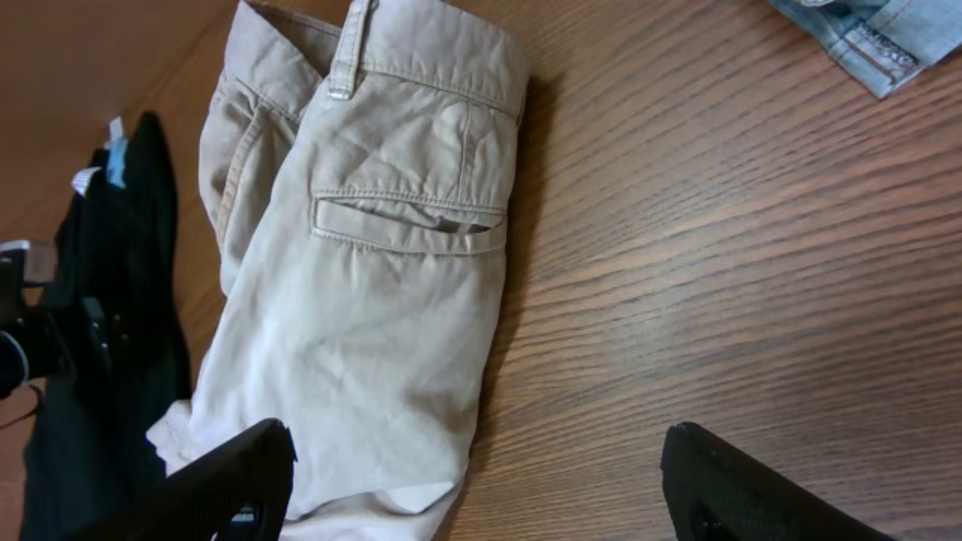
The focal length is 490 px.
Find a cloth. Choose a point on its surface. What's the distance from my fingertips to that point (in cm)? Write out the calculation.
Where the fingertips would meet: at (475, 447), depth ≈ 9.5 cm
Cloth: at (358, 140), depth ≈ 22.8 cm
Forward = object depth − fingertip depth = 22.8 − 9.5 = 13.3 cm
Right of the fingertips ≈ -5.5 cm
Down from the fingertips ≈ -9.5 cm
Straight-line distance = √(forward² + right² + down²) = √(13.3² + (-5.5)² + (-9.5)²) = 17.2 cm
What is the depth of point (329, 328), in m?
0.241
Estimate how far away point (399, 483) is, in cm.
29.8
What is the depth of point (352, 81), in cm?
22.0
